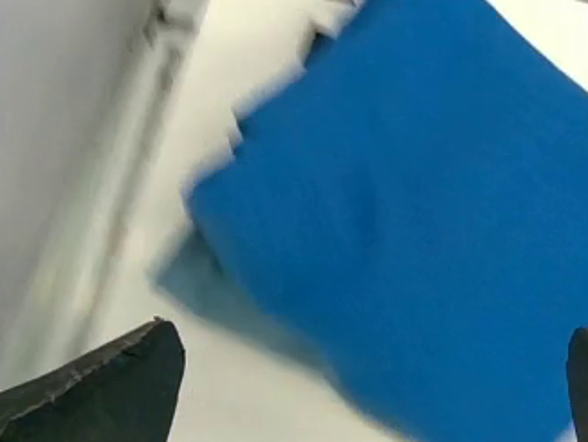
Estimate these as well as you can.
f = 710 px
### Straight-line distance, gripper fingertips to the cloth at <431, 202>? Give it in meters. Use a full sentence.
From the end effector fingertips to the cloth at <431, 202> it is 0.168 meters.

